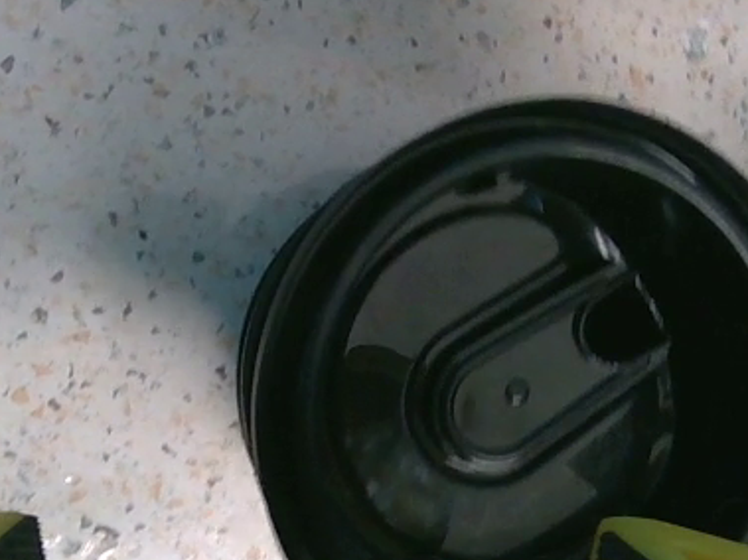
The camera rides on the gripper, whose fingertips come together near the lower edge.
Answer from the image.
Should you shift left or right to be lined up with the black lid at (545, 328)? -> right
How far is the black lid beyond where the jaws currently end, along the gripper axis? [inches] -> 1.6 inches
